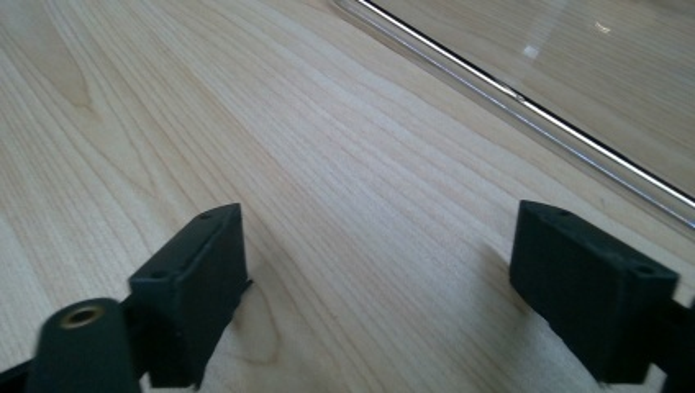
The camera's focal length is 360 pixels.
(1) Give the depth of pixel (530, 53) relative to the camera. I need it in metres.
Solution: 0.148m.
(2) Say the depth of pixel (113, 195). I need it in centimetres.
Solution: 11.7cm.
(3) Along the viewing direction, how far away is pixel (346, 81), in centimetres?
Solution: 14.1cm.
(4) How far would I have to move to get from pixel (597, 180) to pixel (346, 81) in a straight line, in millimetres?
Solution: 96mm.
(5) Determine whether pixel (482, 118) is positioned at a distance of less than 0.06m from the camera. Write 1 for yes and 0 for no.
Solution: 0
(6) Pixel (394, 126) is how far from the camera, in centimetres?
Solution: 12.9cm.
